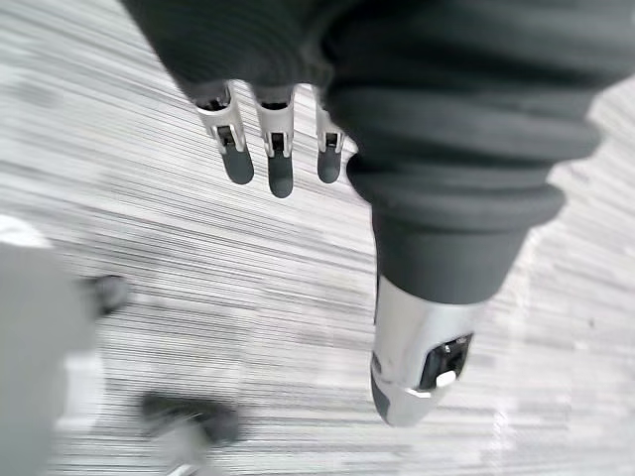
Need the closer of the surface at (336,249) and the surface at (403,347) to the camera.
[A] the surface at (336,249) [B] the surface at (403,347)
[B]
Quick one: the surface at (429,312) or the surface at (155,289), which is farther out from the camera?
[A] the surface at (155,289) [B] the surface at (429,312)
[A]
How far away does the surface at (298,69) sit from the point where this was shot?
[A] 0.06 meters [B] 0.04 meters
[A]
